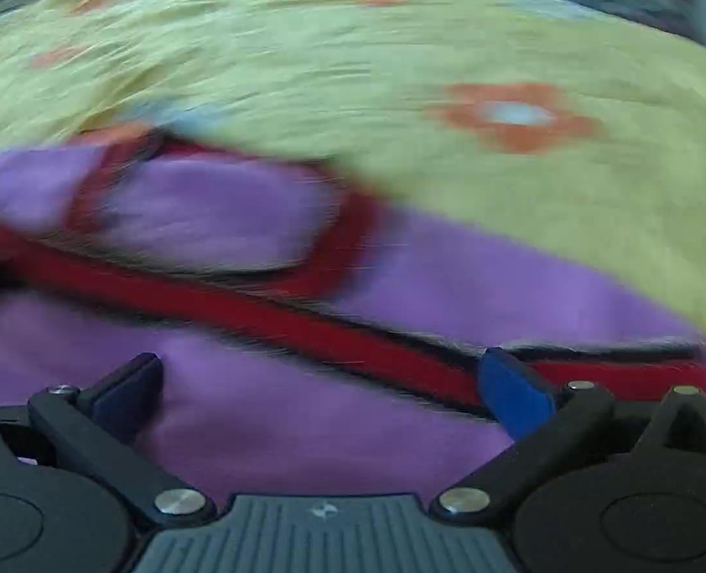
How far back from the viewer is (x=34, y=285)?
0.550ft

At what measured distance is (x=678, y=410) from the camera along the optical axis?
7.7 centimetres

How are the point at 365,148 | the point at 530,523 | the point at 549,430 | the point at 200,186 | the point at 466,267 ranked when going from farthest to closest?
the point at 365,148 > the point at 200,186 > the point at 466,267 > the point at 549,430 > the point at 530,523

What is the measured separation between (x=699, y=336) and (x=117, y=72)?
1.367 feet

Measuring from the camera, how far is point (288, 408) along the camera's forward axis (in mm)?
138

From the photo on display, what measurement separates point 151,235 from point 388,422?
125 mm

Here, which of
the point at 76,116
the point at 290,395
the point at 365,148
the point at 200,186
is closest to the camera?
the point at 290,395

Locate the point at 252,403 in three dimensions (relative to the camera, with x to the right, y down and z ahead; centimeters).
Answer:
(-2.9, 3.5, 13.9)

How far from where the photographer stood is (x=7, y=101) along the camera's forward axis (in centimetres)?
31.3

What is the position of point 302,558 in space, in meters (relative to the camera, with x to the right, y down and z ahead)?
(-0.005, 0.031, 0.049)

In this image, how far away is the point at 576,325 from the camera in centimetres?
15.5

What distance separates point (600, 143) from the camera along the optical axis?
9.96 inches

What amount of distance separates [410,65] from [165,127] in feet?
0.600

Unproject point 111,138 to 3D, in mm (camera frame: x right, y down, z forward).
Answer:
(-144, -86, 253)

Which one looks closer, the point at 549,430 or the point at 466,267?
the point at 549,430

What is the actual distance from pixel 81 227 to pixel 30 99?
8.71 inches

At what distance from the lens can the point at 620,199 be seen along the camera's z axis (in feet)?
0.710

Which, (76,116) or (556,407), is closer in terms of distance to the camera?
(556,407)

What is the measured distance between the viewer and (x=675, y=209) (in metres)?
0.211

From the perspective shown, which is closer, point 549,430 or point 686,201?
point 549,430

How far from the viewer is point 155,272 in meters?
0.173

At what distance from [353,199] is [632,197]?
0.147 m

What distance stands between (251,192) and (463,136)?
0.414ft
